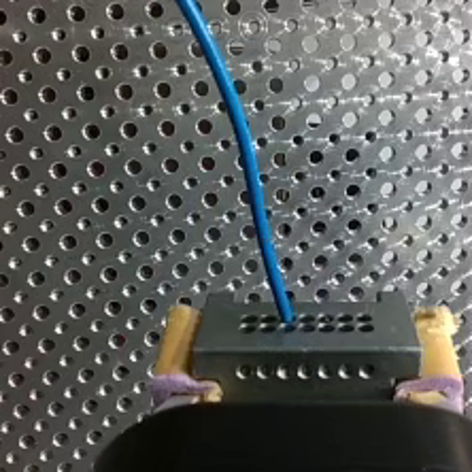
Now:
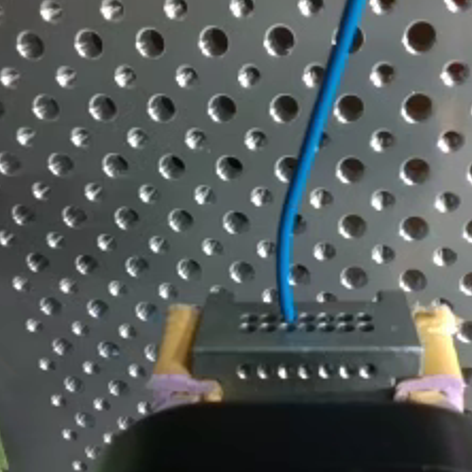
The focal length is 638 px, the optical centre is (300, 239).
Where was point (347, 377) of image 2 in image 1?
moved
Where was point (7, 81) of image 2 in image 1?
out of view
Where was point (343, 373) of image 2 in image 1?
moved
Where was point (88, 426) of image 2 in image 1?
out of view
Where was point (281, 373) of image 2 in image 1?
moved
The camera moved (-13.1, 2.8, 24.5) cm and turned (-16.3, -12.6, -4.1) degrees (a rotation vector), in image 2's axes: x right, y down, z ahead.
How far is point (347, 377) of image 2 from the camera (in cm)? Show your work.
Match in image 1: it moved, so can't triangulate
Depth ≈ 9.8 cm
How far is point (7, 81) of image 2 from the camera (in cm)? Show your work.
Match in image 1: out of view, so can't triangulate
Depth ≈ 20.1 cm
